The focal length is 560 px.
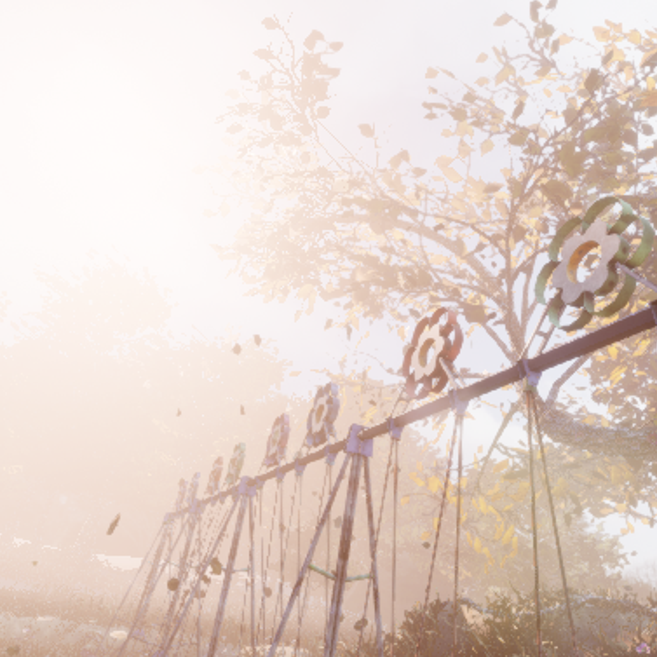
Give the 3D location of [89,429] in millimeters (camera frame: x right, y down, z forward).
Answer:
(-26955, 11790, 65080)

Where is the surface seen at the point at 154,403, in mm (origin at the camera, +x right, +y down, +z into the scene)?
(-21825, 9789, 72081)

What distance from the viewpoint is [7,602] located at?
104 feet

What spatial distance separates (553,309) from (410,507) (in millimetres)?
59404

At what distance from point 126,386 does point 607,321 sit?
65.1m

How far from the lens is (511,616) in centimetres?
1447

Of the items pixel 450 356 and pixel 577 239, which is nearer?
pixel 577 239

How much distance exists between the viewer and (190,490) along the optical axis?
66.1 ft

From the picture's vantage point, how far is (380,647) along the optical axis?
276 inches

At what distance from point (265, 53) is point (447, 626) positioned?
65.8ft

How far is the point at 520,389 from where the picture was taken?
72.8 feet

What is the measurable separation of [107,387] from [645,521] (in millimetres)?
61270

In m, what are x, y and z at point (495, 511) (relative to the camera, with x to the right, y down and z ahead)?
(9.55, 10.42, 30.28)

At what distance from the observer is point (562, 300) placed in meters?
4.96

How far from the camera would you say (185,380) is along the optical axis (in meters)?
80.7

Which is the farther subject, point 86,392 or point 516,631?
point 86,392

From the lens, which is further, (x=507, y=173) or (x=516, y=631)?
(x=507, y=173)

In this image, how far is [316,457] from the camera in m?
9.33

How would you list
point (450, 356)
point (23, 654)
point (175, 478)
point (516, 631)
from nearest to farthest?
point (450, 356), point (516, 631), point (23, 654), point (175, 478)

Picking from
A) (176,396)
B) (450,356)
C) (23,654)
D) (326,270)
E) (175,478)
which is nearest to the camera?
(450,356)

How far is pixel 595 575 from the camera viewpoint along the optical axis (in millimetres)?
45571

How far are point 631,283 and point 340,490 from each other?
58535 millimetres

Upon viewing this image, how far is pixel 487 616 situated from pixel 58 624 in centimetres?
2278
